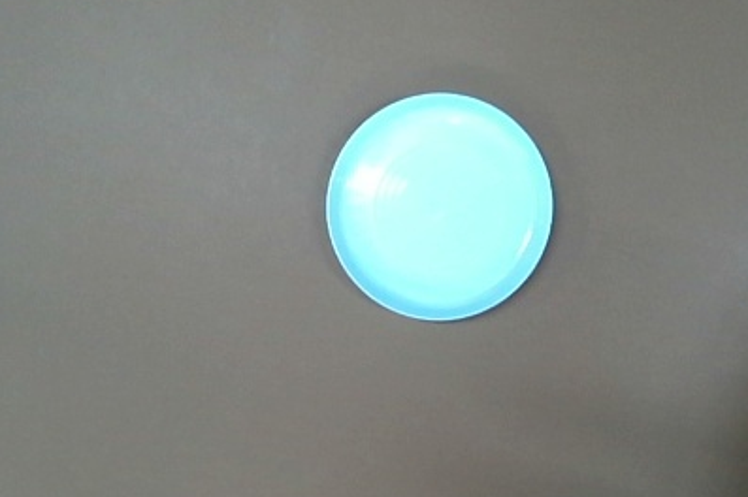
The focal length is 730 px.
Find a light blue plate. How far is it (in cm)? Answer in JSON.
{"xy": [438, 189], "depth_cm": 61.1}
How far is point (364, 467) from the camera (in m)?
0.638
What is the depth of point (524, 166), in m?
0.602
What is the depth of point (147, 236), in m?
0.630
